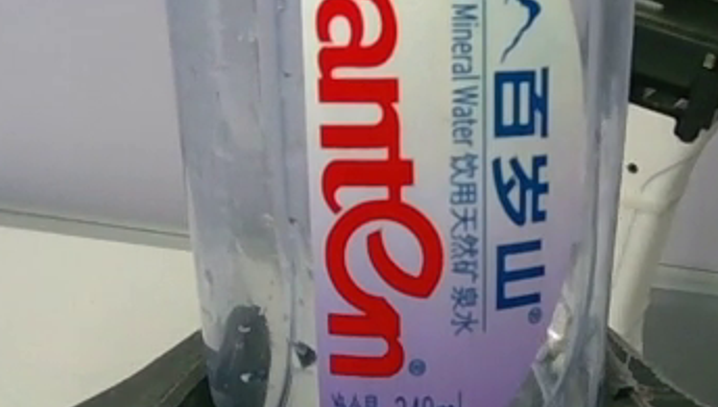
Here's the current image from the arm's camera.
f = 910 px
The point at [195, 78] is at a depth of 3.6 inches.
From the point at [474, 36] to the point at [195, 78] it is 1.2 inches.
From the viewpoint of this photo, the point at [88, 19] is 34.7 inches away.
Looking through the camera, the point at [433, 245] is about 3.3 inches away.
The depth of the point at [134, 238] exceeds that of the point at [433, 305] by 34.1 inches.
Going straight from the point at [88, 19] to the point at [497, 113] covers 33.8 inches.
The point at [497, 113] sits 3.2 inches from the camera.
